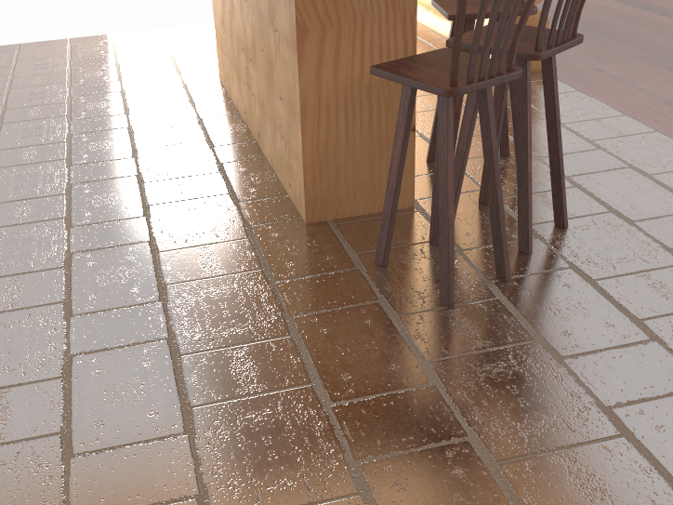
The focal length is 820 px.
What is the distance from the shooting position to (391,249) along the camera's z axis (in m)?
3.59

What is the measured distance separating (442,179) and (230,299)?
3.14ft

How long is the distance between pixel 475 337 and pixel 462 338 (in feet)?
0.16

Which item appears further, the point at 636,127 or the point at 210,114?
the point at 210,114

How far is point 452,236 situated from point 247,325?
0.83 m

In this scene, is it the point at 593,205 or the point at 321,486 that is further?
the point at 593,205

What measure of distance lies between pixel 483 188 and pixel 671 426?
63.8 inches

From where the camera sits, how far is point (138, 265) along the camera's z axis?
3.52 meters

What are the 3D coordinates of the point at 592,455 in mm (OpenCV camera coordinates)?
(739, 585, 2454)

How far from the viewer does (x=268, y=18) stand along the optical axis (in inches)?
154

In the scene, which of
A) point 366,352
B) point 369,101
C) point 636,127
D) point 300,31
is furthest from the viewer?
point 636,127

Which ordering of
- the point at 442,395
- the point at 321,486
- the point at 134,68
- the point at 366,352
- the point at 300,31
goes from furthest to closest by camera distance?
the point at 134,68
the point at 300,31
the point at 366,352
the point at 442,395
the point at 321,486

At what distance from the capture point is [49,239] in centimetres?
377

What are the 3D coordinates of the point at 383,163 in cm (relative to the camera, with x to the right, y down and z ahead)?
(22, -41, 380)

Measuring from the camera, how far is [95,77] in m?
6.13

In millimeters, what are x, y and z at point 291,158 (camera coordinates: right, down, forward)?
(-215, -448, 3914)

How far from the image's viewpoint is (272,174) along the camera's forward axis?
14.3 feet

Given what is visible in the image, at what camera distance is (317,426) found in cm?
258

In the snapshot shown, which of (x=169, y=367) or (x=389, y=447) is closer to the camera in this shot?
(x=389, y=447)

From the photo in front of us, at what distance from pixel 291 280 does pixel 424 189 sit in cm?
107

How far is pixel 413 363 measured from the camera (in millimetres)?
2861

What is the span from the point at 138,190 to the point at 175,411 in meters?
1.85

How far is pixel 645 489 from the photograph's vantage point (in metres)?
2.33
